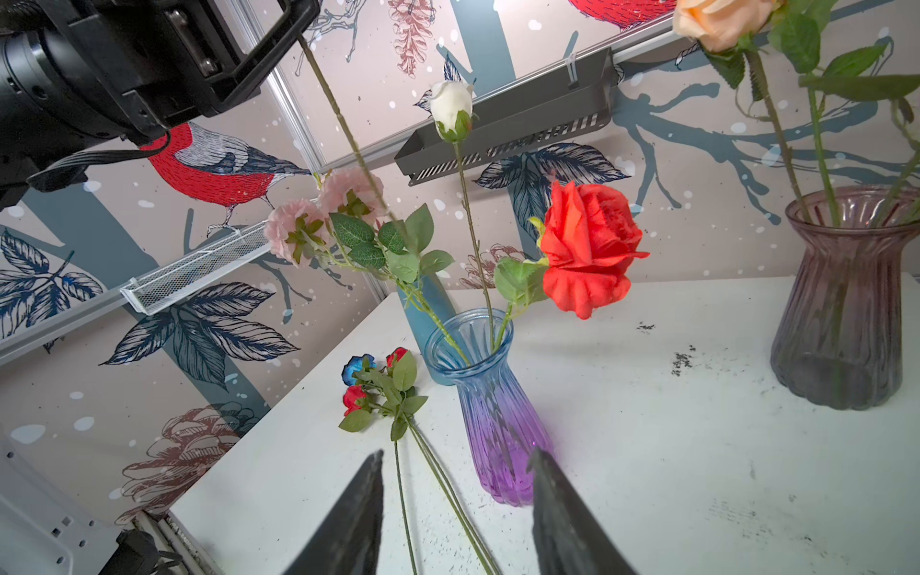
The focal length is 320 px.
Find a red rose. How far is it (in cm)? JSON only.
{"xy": [592, 236], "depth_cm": 20.6}
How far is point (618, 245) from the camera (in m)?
0.202
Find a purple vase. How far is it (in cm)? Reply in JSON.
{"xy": [506, 432], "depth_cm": 36.1}
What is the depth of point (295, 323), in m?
0.913
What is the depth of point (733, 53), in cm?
23.1
